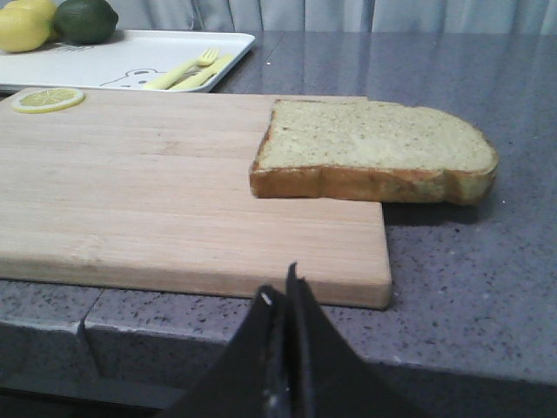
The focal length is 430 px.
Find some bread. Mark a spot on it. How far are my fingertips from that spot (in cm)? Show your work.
Where the fingertips would meet: at (286, 316), depth ≈ 11.7 cm
Bread: at (375, 148), depth ≈ 26.0 cm
Forward = object depth - fingertip depth = 26.0 - 11.7 = 14.3 cm
Right of the fingertips ≈ 5.8 cm
Down from the fingertips ≈ -6.3 cm
Total distance = √(forward² + right² + down²) = √(14.3² + 5.8² + (-6.3)²) = 16.7 cm
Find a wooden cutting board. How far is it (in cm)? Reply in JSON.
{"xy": [148, 192], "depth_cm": 25.2}
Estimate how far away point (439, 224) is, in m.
0.251
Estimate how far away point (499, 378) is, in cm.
16.6
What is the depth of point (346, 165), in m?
0.240
